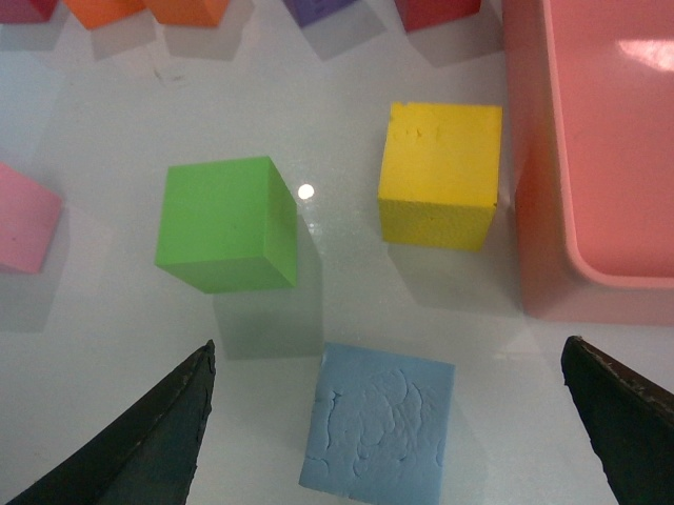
Tell me whether the orange block near column 174, row 16 sits left of the fingers.
Answer: yes
What is the lateral distance, with direction, from the gripper tips to the pink bin near column 591, row 63, in inches? Just the number. Use signs: + is right.
Answer: +7
Before approaching the paler blue block near column 380, row 416, how far must I move horizontally and vertically to be lined up, in inches? Just the number. Positive means right and down.
Answer: [+0, +3]
For this image, determine the depth of the orange block near column 174, row 16. Answer in inches. Just the number.
Answer: 14
